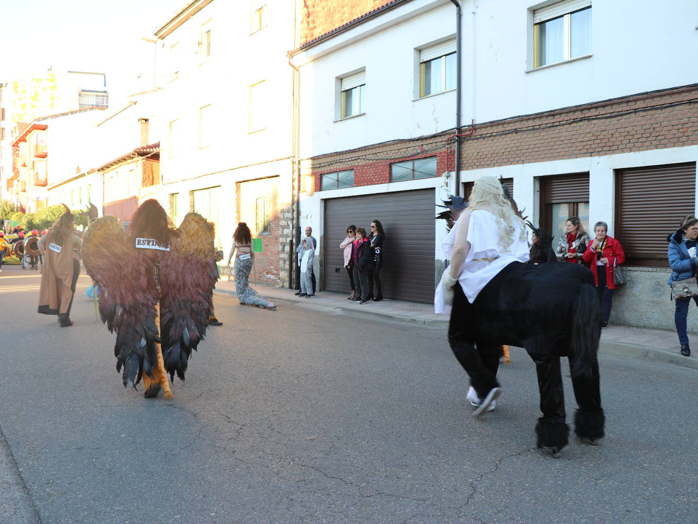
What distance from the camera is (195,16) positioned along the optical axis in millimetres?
23440

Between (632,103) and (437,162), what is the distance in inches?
172

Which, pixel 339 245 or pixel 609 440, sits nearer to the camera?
pixel 609 440

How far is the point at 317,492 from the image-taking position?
334cm

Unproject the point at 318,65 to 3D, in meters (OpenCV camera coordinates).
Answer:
(-0.83, -5.30, 17.16)

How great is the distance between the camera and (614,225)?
1032 centimetres

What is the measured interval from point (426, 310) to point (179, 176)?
15663mm

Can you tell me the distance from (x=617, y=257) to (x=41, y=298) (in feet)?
29.0

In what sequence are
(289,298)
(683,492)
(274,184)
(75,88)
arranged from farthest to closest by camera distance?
(75,88) → (274,184) → (289,298) → (683,492)

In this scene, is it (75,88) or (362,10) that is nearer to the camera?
(362,10)

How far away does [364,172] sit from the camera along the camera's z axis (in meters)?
15.3

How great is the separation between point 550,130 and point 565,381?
6.30m

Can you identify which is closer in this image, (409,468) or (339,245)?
(409,468)

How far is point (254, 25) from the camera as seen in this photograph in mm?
20002

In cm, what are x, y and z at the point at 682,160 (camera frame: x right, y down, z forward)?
(491, -149, 933)

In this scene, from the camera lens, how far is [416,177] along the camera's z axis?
45.9ft

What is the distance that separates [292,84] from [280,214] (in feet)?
12.1

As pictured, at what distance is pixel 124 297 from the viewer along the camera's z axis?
5065 mm

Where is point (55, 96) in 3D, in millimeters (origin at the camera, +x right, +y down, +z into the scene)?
(-32416, -18292, 70441)

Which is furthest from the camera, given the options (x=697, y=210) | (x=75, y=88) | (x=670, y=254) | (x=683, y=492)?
(x=75, y=88)

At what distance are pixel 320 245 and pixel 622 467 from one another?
13586 millimetres

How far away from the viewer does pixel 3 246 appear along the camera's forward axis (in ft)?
88.1

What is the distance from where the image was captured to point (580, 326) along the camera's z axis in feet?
12.3
